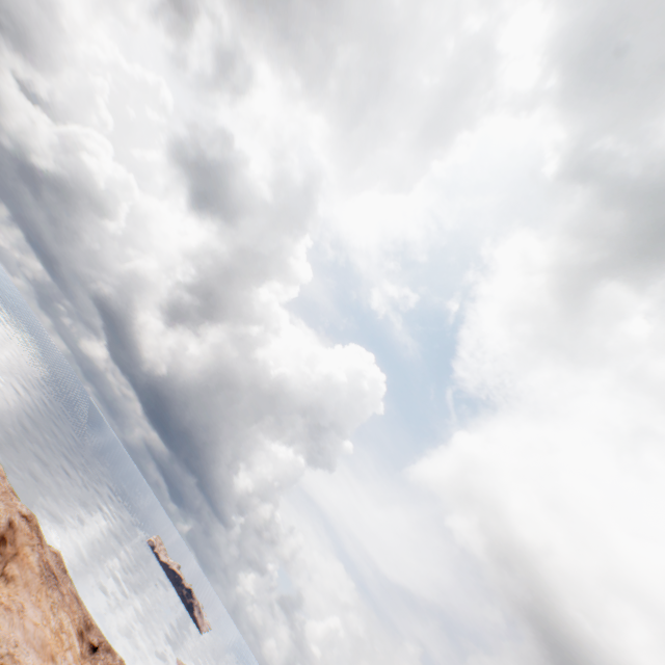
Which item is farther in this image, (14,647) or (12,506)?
(12,506)

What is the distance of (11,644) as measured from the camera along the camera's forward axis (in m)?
20.5

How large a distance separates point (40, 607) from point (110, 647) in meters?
18.5

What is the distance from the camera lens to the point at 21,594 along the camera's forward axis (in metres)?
24.1

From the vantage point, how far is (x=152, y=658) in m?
74.8

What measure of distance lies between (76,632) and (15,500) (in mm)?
14191

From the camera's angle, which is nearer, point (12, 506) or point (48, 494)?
point (12, 506)

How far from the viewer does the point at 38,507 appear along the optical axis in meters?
65.6

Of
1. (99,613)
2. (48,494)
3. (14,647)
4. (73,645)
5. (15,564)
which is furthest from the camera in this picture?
(48,494)

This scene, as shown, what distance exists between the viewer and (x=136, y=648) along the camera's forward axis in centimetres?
6981

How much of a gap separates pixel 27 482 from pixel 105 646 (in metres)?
48.6

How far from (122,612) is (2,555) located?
2845 inches

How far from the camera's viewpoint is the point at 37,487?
70.8 m

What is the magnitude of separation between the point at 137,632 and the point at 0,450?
50930 mm

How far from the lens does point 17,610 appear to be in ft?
74.5

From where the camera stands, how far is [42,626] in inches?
957

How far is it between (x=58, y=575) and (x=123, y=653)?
50.3 metres

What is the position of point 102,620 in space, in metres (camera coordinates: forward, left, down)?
(62.75, 43.43, 54.42)

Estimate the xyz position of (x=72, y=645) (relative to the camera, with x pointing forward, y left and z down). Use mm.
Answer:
(27484, 21515, 25895)

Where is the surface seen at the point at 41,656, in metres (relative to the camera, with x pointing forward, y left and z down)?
(22.73, 19.93, 22.13)

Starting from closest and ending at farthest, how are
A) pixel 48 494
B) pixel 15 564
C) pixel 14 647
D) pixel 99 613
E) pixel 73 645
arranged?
pixel 14 647, pixel 15 564, pixel 73 645, pixel 99 613, pixel 48 494

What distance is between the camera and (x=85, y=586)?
6462 centimetres

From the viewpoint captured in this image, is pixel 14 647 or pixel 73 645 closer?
pixel 14 647
